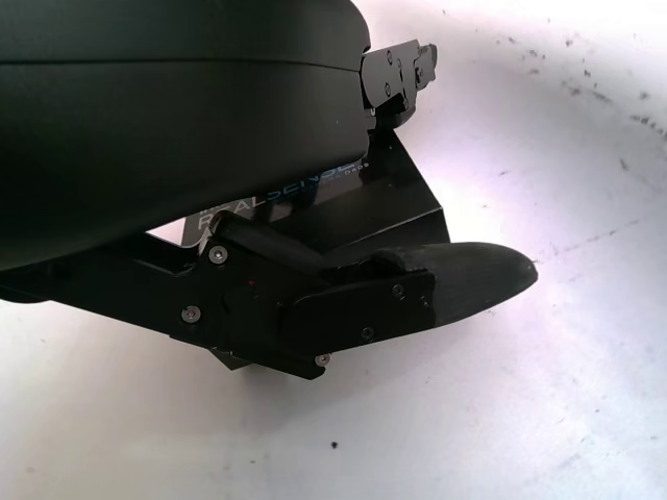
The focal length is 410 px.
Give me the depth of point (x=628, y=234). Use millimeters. In camera coordinates, point (x=628, y=234) has a depth of 142 millimeters.
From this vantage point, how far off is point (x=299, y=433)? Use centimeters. Point (x=299, y=433) appears at a camera distance of 13.7 centimeters.
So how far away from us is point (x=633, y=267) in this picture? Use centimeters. Point (x=633, y=267) lies at roughly 13.5 centimeters from the camera.
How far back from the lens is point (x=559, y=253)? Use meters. Measured from the camera, point (x=559, y=253) is 0.145 meters away.
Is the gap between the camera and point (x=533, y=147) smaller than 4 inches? No.
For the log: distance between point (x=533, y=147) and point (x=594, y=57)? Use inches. The straight-line distance between point (x=533, y=147) and point (x=594, y=57) is 2.7 inches.
